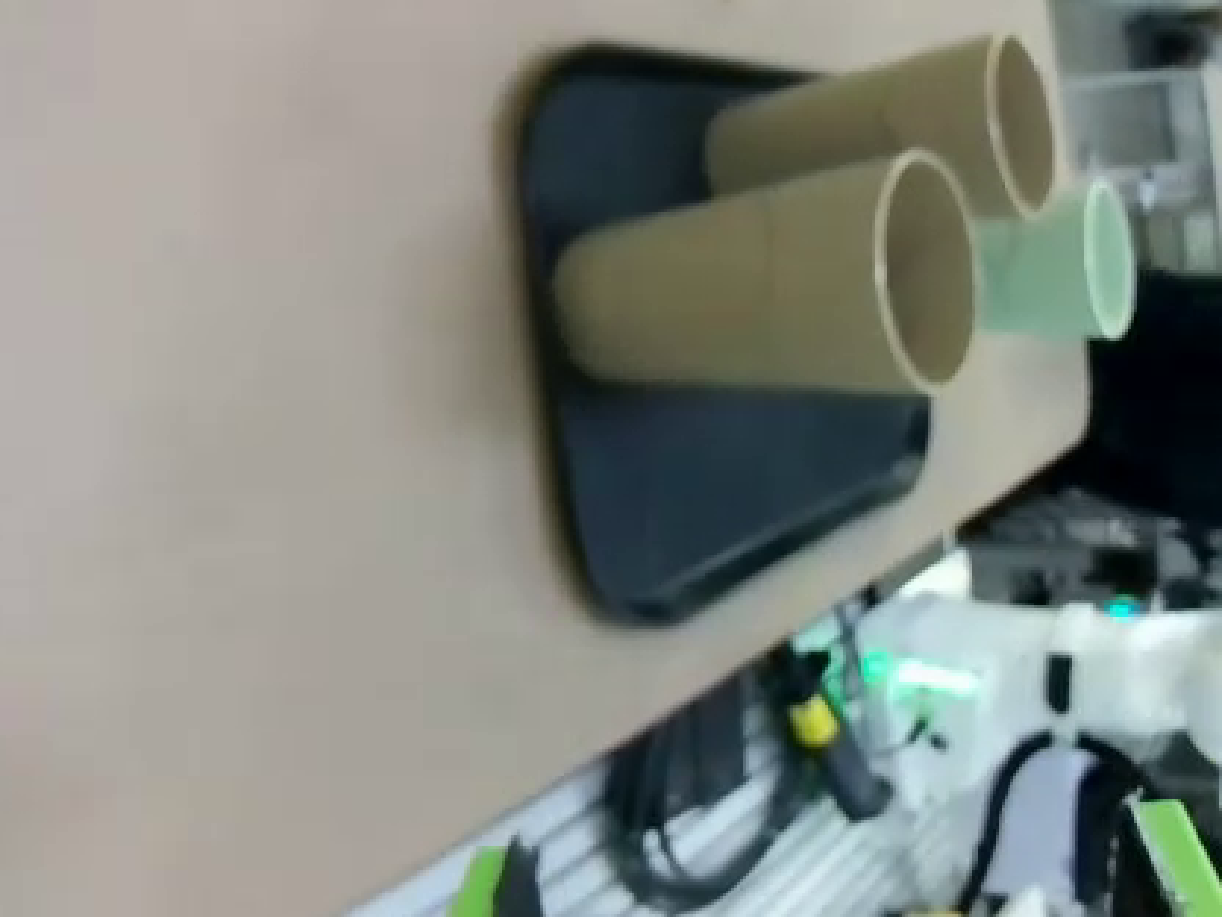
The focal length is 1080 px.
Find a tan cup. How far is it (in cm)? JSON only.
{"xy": [970, 101], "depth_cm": 42.6}
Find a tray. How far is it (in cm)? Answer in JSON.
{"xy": [688, 489], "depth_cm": 51.4}
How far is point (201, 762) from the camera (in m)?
0.305
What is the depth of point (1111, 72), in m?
4.392
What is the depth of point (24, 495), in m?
0.259
